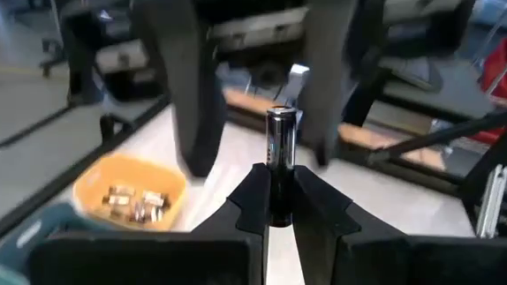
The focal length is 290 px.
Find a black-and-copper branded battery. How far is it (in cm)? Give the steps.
Pixel: (282, 116)
Edge pixels: (282, 107), (282, 226)
Apparent size = 226 − 107 = 119 px
True size ≈ 4.1 cm
Distance from the camera = focal length × true size / apparent size = 290 × 4.1 / 119 = 10.0 cm
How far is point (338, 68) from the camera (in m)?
0.094
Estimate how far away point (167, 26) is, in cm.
11.6
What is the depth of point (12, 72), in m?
2.377
